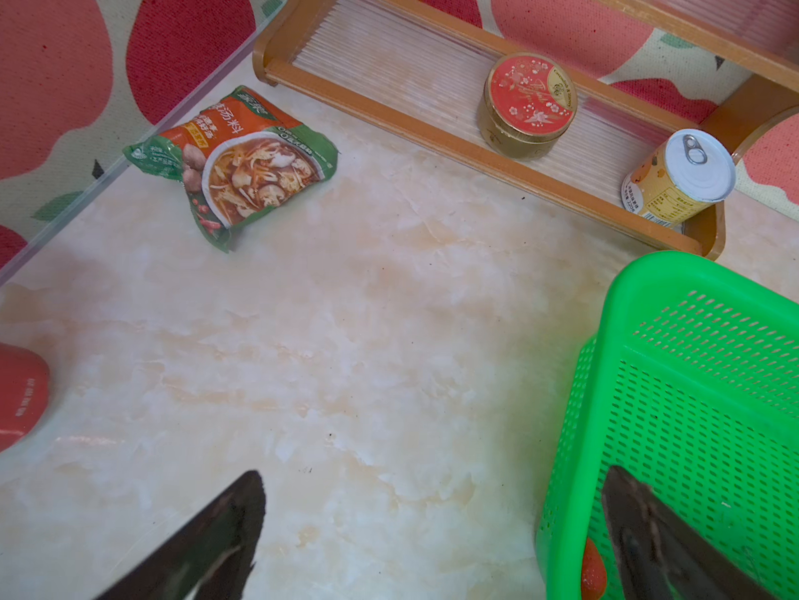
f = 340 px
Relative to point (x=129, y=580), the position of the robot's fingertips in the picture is higher.
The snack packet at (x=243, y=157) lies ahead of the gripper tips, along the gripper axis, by 25.1 cm.
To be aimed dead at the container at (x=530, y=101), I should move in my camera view up.
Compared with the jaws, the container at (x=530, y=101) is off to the right.
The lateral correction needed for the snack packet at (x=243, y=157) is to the left.
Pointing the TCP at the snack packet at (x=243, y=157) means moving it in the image up.
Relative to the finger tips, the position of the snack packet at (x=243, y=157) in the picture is higher.
